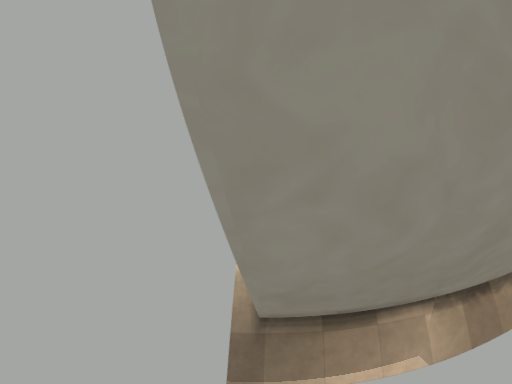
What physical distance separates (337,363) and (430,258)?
1162mm

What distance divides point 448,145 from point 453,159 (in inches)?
3.01

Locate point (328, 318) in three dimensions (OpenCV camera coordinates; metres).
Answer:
(0.631, 1.100, 1.845)

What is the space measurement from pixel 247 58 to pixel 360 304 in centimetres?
189.6

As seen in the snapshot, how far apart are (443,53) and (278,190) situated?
61.4 cm

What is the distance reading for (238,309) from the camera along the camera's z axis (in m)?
2.005

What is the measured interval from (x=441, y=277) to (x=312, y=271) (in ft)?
3.732

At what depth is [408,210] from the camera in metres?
0.800

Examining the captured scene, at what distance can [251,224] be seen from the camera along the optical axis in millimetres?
887

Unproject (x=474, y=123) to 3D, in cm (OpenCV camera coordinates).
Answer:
(66.0, -20.7, 49.9)

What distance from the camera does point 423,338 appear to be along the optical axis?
4.971 feet

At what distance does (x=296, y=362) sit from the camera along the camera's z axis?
63.66 inches

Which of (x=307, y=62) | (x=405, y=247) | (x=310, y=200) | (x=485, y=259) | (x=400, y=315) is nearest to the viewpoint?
(x=307, y=62)

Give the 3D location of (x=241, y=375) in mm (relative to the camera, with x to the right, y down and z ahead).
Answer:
(-119, 1500, 1582)

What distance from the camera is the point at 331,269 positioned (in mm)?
1161

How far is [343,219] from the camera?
0.848 meters

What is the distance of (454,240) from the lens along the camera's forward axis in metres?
0.974

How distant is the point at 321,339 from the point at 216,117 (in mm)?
1944

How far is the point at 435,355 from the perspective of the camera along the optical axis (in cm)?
137.0

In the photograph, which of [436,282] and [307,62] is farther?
[436,282]

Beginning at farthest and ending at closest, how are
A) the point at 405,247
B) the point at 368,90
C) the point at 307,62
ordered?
1. the point at 405,247
2. the point at 368,90
3. the point at 307,62

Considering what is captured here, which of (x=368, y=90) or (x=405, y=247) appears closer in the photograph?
(x=368, y=90)

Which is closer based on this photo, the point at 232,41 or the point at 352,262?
the point at 232,41
